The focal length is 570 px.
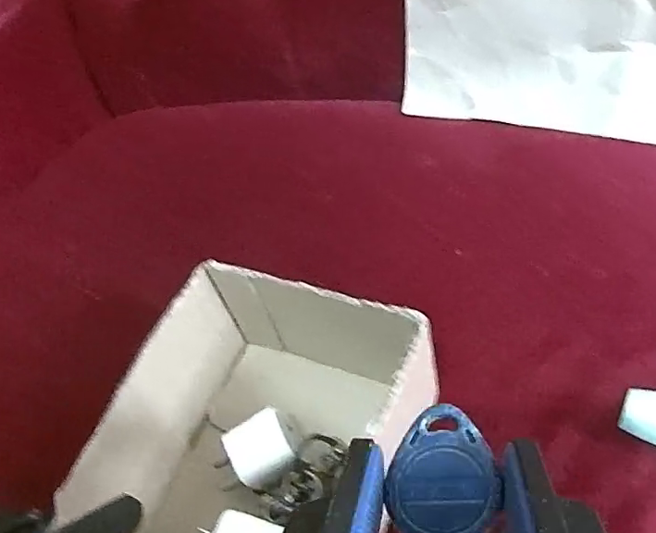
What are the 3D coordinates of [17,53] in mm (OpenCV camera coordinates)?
(-348, -231, 524)

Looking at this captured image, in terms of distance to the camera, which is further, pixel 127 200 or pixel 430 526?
pixel 127 200

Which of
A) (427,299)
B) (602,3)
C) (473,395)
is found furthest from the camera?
(602,3)

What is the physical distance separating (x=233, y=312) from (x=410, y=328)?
0.109m

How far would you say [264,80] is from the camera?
20.81 inches

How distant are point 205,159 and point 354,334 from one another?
0.277 meters

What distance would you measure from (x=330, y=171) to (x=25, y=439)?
287 millimetres

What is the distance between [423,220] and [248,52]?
27.4 centimetres

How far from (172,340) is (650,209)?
292 mm

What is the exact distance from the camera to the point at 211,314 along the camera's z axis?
29.2cm

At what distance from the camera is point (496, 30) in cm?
39.4

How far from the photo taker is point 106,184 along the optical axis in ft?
1.642

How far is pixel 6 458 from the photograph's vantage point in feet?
1.058

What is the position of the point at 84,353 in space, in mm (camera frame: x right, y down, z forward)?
(-169, 55, 364)

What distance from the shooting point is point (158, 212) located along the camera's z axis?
0.446 meters

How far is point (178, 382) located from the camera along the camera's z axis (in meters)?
0.277

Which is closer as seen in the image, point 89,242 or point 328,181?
point 328,181

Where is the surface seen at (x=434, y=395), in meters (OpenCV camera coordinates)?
(0.049, 0.061, 0.260)

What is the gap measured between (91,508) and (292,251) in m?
0.206

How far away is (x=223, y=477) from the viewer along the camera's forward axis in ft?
0.901

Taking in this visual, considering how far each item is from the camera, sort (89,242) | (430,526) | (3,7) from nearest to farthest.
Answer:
(430,526), (89,242), (3,7)

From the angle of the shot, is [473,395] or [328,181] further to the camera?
[328,181]

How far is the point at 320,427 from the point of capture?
0.279 metres
